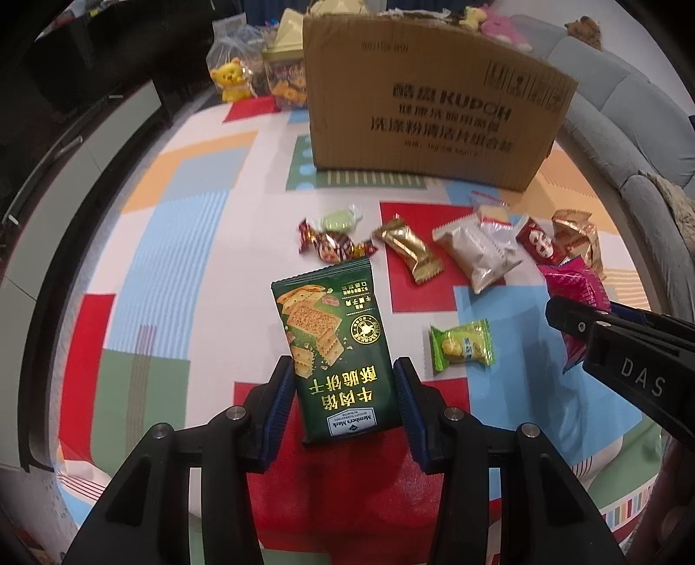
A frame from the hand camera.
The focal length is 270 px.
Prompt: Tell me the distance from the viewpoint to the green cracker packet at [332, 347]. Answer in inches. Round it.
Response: 5

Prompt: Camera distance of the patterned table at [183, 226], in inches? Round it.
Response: 9

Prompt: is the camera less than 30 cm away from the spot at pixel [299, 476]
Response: yes

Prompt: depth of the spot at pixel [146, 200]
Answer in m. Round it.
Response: 0.25

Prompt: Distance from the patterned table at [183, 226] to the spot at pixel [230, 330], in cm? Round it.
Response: 13

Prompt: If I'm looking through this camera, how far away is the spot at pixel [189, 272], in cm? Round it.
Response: 20

